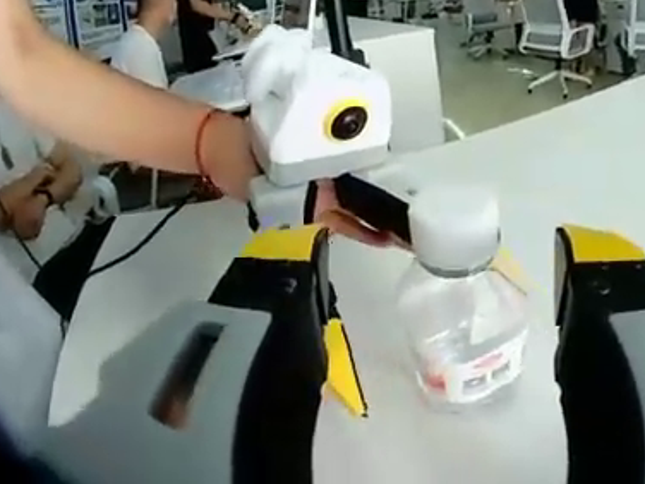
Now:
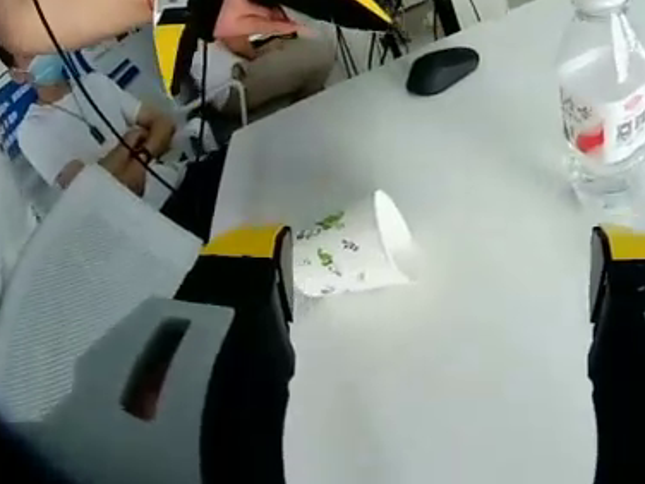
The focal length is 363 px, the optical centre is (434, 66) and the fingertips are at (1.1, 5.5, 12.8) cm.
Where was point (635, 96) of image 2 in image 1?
[491, 356]
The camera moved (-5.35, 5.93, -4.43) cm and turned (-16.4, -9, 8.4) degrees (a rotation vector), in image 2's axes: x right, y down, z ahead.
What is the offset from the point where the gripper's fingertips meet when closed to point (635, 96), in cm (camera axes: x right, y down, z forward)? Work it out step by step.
In image 1: (491, 356)
Lens distortion: too large to triangulate
Depth ≈ 17.5 cm
Right of the camera ≈ 11.0 cm
Down from the camera ≈ 1.7 cm
From the fingertips = (right, down, depth) - fingertips = (11.0, 1.7, 17.5) - (1.1, 5.5, 12.8) = (9.9, -3.8, 4.7) cm
Between the fingers? no
